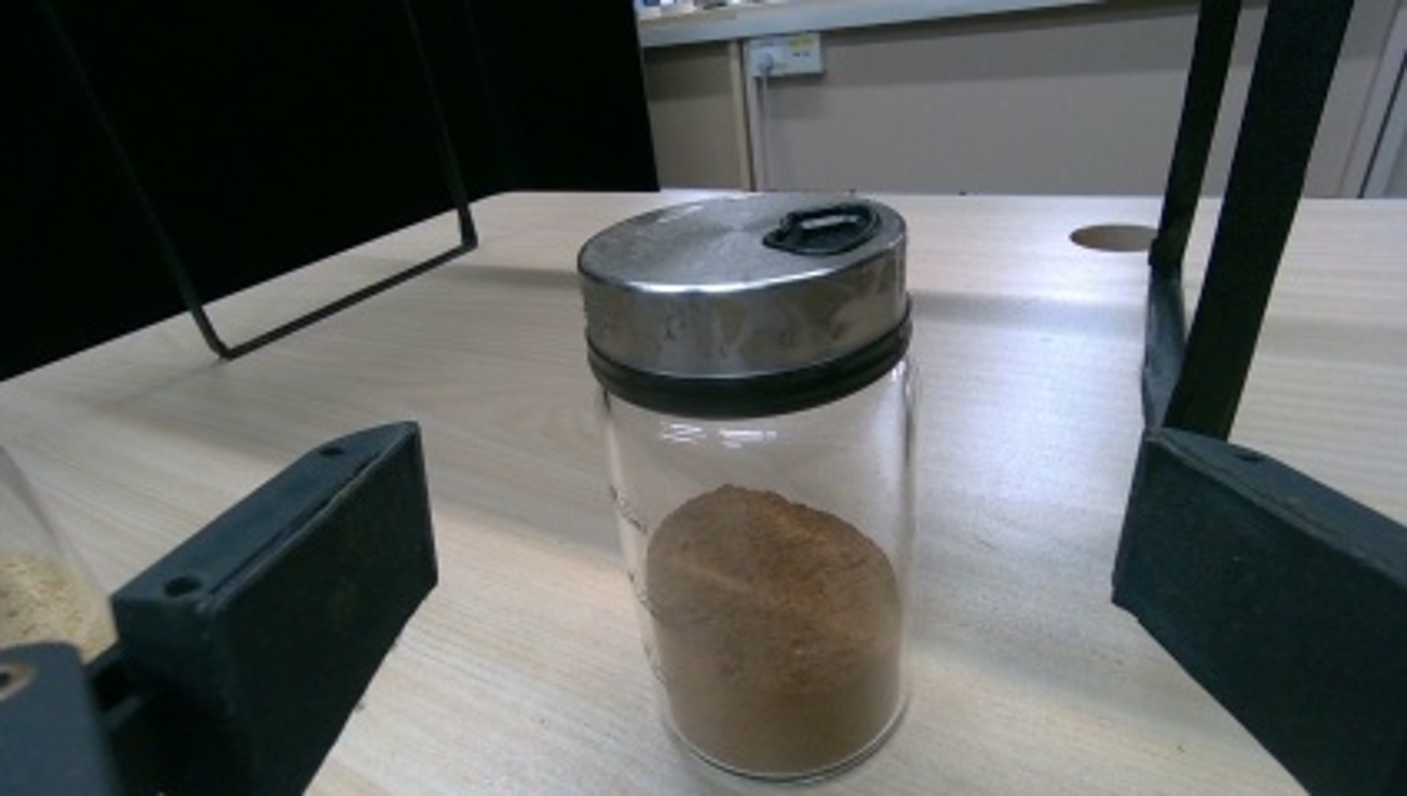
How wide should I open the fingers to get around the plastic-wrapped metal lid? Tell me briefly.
I'd estimate 5.0 centimeters.

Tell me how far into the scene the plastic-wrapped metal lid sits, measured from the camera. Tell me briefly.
It's 10.0 centimeters away.

